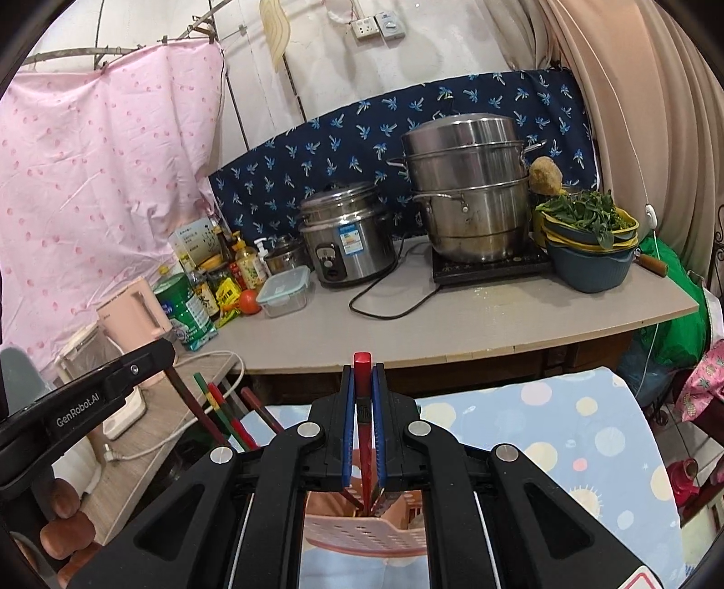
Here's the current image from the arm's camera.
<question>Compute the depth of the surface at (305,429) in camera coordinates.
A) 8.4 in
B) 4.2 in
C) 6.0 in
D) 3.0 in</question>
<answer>D</answer>
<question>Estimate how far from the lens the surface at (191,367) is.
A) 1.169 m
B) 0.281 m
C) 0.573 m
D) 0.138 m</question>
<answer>C</answer>
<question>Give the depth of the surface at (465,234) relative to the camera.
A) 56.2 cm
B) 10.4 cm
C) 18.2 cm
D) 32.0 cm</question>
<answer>A</answer>
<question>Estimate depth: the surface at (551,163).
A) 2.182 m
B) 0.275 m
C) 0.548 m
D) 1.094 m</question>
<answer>C</answer>
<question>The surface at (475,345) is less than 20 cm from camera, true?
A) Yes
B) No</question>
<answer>B</answer>
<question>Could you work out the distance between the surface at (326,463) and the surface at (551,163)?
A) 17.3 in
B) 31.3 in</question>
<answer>B</answer>
